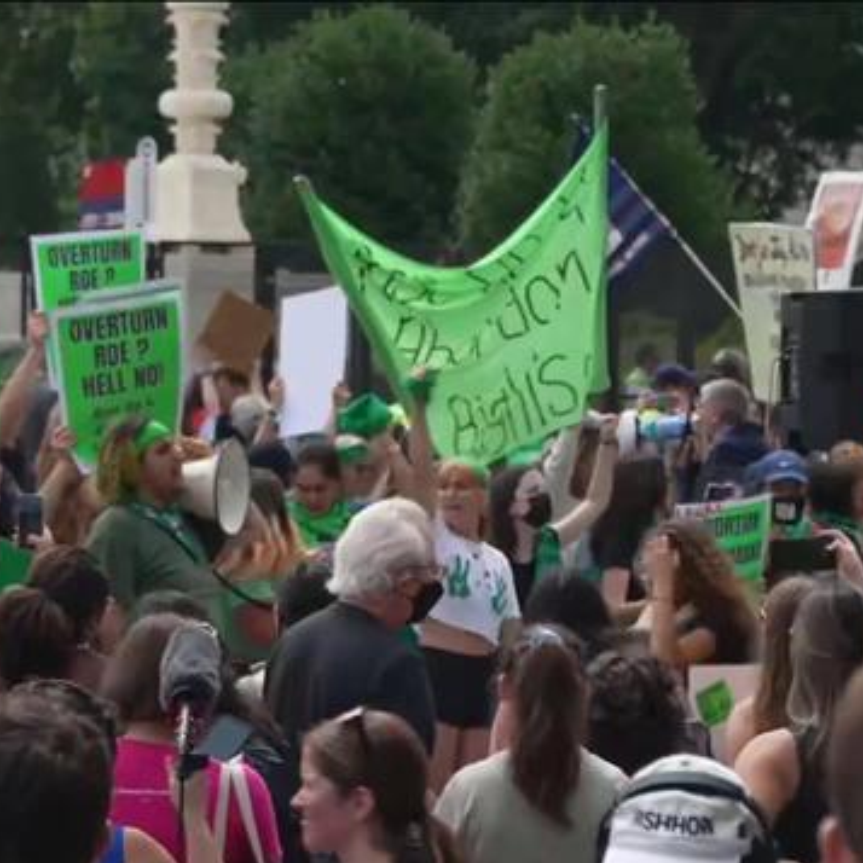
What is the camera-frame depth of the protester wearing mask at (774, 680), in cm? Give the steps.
Edges: (790, 576), (733, 762)
True span parallel to the image plane ≈ 36.7 cm
Span in pixels = √((790 − 733)² + (762 − 576)²) = 195 px
Focal length ≈ 3620 px
Distance = focal length × true span ÷ span in pixels = 3620 × 36.7 ÷ 195 = 681.3 cm
